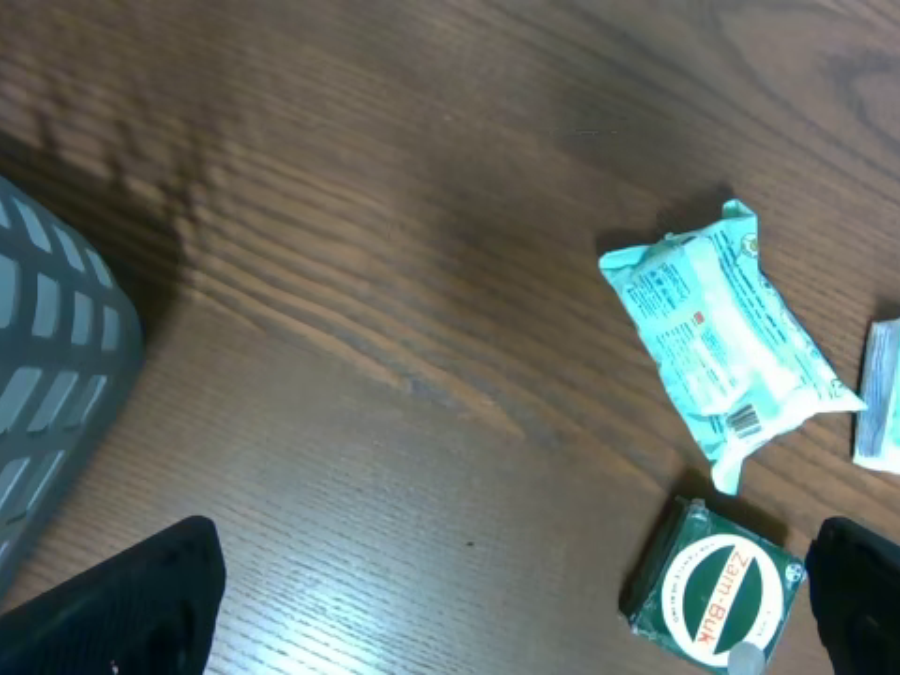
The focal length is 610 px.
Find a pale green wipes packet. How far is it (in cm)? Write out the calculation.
Position in the image: (750, 381)
Edges: (678, 235), (782, 432)
Apparent size = sqrt((782 - 678)^2 + (432 - 235)^2) = 223 px
Physical size: about 10.0 cm
Distance from the camera = focal length * physical size / apparent size = 610 * 10.0 / 223 = 27.4 cm
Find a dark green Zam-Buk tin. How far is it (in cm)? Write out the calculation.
Position in the image: (707, 600)
Edges: (647, 556), (782, 627)
Apparent size = sqrt((782 - 647)^2 + (627 - 556)^2) = 153 px
Physical size: about 6.5 cm
Distance from the camera = focal length * physical size / apparent size = 610 * 6.5 / 153 = 25.9 cm
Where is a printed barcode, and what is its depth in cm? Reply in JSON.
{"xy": [741, 420], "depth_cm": 27.3}
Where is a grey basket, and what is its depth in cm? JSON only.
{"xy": [25, 347], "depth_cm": 18.0}
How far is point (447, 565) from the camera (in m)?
0.282
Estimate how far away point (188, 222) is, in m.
0.293
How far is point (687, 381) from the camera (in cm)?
28.5
